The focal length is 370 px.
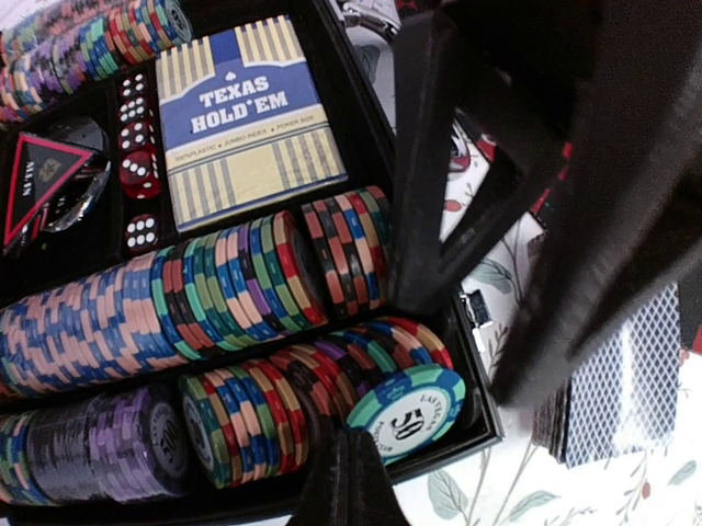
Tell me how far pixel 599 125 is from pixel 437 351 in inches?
3.11

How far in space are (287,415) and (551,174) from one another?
11.1 centimetres

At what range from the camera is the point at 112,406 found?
96 mm

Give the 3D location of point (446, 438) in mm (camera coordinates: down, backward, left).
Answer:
(56, -105, -31)

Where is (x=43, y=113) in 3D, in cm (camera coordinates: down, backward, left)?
(-7.5, -13.8, 15.7)

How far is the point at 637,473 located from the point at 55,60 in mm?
354

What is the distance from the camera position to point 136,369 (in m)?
0.103

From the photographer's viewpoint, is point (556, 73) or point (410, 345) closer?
point (556, 73)

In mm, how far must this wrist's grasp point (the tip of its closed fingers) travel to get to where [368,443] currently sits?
13

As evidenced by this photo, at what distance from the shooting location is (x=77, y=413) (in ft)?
0.309

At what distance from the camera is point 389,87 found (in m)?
0.172

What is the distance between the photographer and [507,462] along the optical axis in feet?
0.429

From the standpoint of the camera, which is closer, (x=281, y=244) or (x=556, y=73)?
(x=556, y=73)

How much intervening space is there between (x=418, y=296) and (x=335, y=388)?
35 mm

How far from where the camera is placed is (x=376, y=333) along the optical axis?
110 mm

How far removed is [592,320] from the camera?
0.060 metres

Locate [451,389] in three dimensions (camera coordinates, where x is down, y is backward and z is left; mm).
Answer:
(37, -97, -29)

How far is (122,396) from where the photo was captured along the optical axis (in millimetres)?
101

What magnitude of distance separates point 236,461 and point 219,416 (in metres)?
0.014

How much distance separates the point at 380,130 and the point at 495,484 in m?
0.148

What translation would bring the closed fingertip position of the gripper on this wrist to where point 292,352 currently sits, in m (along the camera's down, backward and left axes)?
(-0.023, -0.017, 0.017)

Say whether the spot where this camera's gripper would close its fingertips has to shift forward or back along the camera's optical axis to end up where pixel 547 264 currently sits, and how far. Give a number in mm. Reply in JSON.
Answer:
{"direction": "back", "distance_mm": 39}

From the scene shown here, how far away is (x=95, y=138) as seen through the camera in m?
0.143

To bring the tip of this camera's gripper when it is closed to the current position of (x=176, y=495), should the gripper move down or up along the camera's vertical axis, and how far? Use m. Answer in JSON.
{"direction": "down", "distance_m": 0.023}

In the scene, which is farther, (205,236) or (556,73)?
(205,236)
